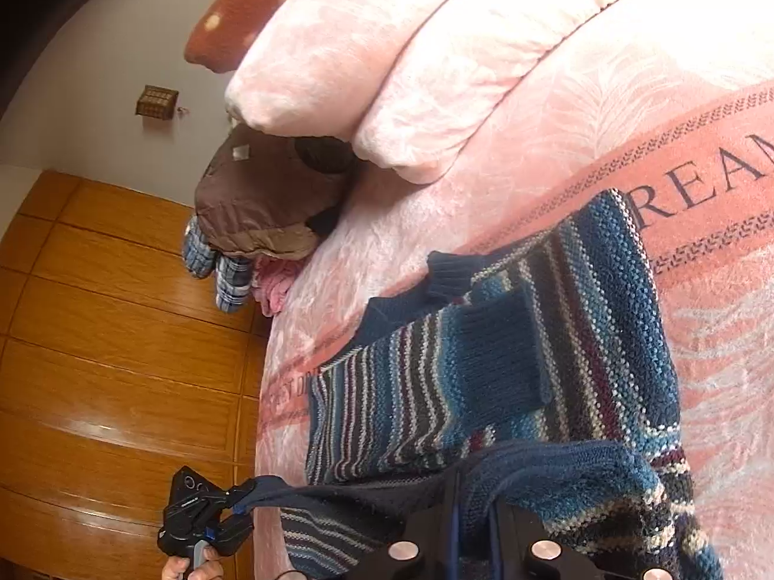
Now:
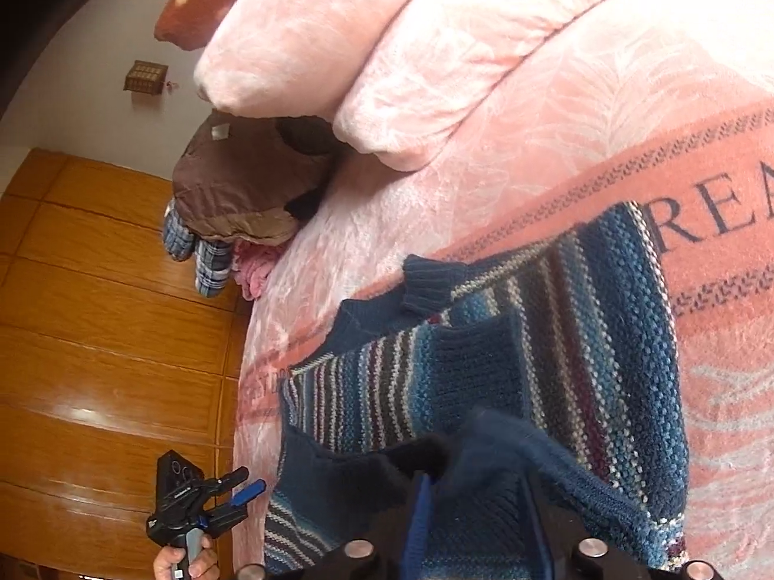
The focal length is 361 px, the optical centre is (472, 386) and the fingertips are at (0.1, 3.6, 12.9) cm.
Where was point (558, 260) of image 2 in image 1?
[558, 240]
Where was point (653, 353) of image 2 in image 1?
[637, 296]
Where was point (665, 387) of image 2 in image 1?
[649, 321]
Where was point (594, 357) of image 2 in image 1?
[592, 307]
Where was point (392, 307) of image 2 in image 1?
[417, 298]
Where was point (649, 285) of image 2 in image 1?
[630, 248]
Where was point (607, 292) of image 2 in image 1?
[598, 257]
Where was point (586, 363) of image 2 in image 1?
[585, 313]
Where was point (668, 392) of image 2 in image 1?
[652, 325]
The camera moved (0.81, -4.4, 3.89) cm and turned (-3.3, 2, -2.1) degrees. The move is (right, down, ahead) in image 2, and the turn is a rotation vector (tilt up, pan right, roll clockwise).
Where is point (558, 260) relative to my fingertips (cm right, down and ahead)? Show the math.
In image 1: (558, 240)
Lens distortion: too large to triangulate
Estimated depth ≈ 20.1 cm
Right of the camera ≈ 5.1 cm
Down from the camera ≈ -7.5 cm
Offset = (right, down, depth) − fingertips = (5.1, -7.5, 20.1) − (0.1, 3.6, 12.9) = (5.0, -11.1, 7.2) cm
Between the fingers? no
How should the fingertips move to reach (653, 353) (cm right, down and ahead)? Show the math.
In image 1: (637, 296)
Lens distortion: too large to triangulate
Estimated depth ≈ 14.8 cm
Right of the camera ≈ 8.2 cm
Down from the camera ≈ -1.5 cm
Offset = (right, down, depth) − fingertips = (8.2, -1.5, 14.8) − (0.1, 3.6, 12.9) = (8.1, -5.1, 1.9) cm
Between the fingers? no
